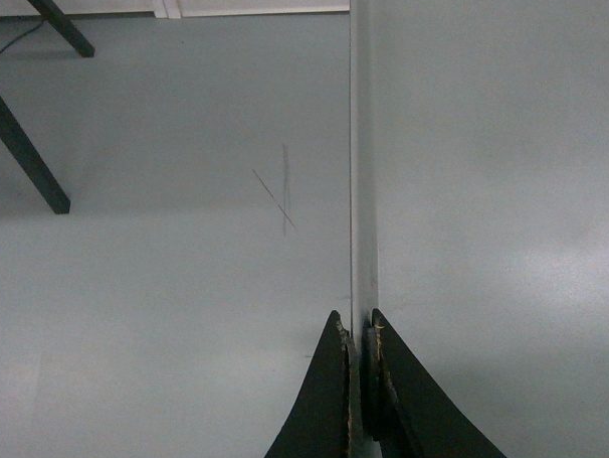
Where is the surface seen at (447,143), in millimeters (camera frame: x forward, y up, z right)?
(124, 26, 44)

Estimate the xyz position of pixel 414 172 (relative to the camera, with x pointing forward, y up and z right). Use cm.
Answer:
(12.4, 1.7, 3.4)

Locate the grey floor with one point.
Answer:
[166,286]

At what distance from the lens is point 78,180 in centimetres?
110.4

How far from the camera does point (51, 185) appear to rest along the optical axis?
99.9 cm

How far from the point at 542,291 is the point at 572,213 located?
2.7 cm

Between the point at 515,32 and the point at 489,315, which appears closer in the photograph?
the point at 489,315

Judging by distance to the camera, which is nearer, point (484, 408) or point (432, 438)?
point (432, 438)

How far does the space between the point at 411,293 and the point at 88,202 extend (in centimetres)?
114.1

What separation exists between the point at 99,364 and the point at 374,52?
97.9cm

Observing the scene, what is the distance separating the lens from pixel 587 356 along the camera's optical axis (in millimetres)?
105

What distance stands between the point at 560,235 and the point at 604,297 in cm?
2.0

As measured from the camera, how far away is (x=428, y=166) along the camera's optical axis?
0.123 meters

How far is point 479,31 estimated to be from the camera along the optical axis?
0.438 feet

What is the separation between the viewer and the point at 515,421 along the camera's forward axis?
99 millimetres

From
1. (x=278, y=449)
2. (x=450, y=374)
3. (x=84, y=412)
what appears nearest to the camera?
(x=278, y=449)

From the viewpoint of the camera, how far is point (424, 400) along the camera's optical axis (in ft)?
0.228

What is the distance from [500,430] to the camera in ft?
0.293
